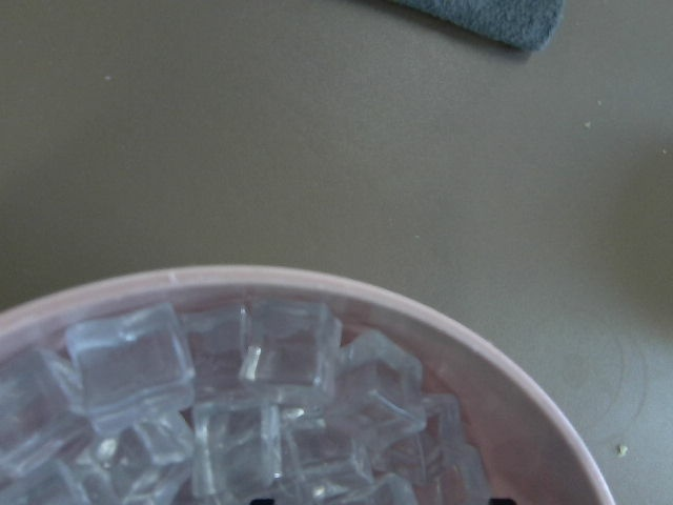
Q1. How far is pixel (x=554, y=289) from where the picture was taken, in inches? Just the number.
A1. 8.9

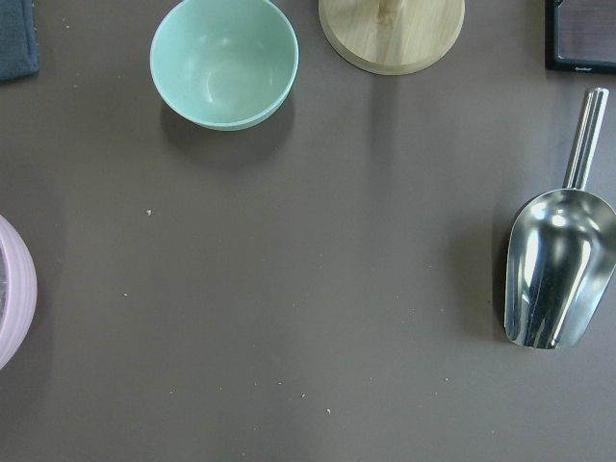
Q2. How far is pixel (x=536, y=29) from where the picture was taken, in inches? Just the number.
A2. 18.3

